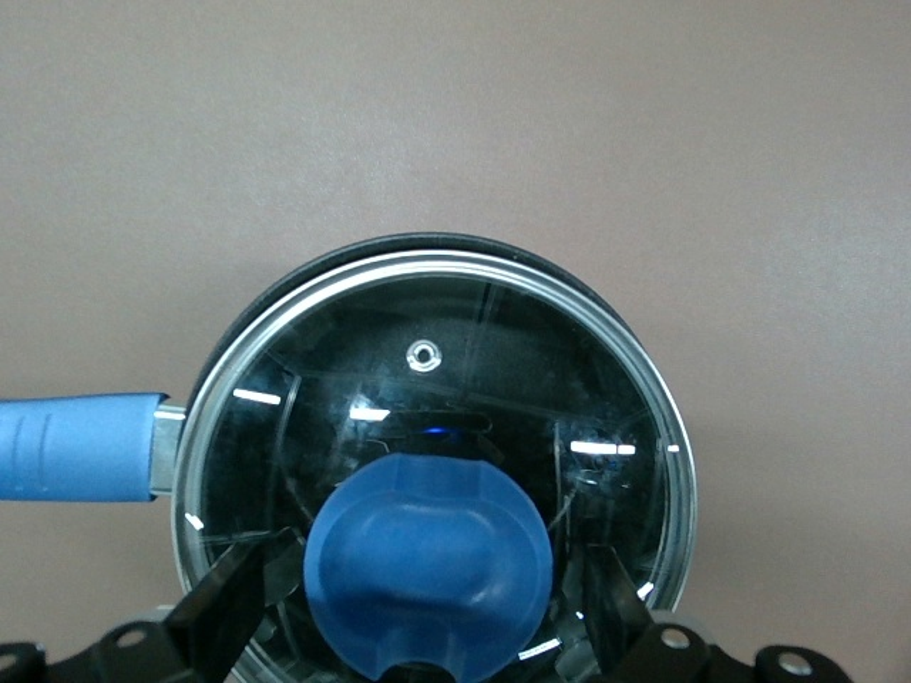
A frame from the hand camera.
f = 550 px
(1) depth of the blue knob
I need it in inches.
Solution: roughly 5.1 in
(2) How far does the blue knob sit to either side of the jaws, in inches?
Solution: 0.1 in to the right
